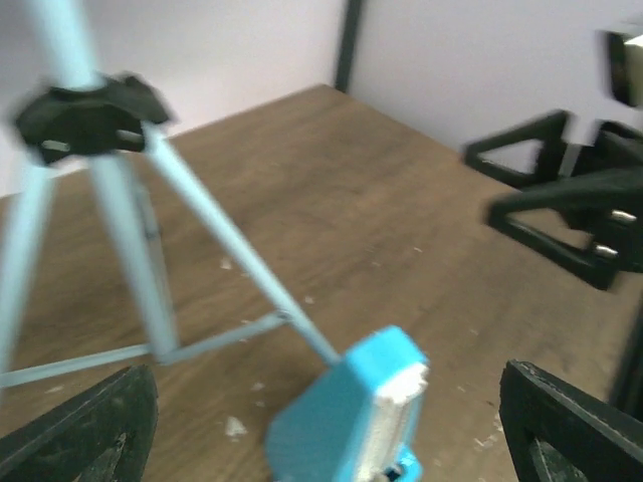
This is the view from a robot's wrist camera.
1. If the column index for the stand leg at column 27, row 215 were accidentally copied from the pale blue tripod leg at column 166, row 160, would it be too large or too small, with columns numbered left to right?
too large
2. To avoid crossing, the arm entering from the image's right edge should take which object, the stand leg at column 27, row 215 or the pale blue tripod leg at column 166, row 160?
the pale blue tripod leg
